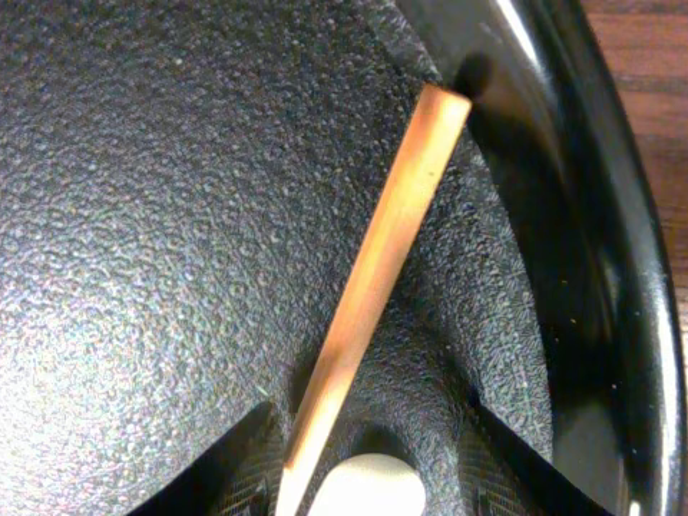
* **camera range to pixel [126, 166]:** 8.4 cm
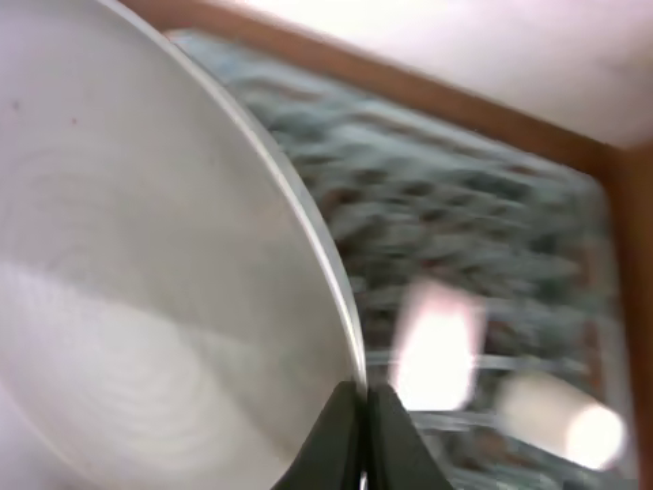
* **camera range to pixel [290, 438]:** 11.6 cm
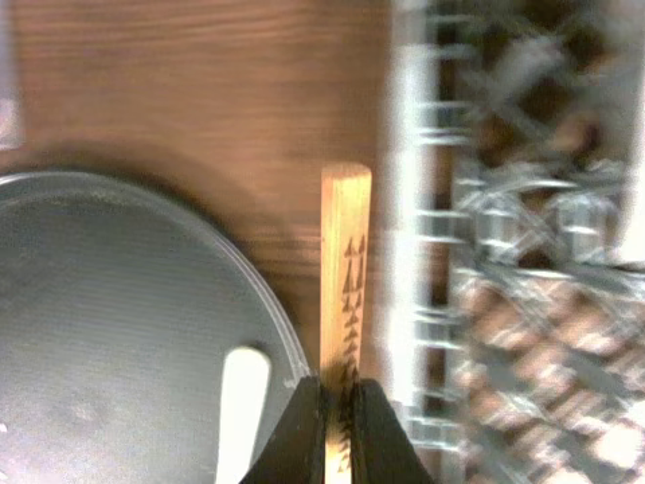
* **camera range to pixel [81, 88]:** 32.2 cm
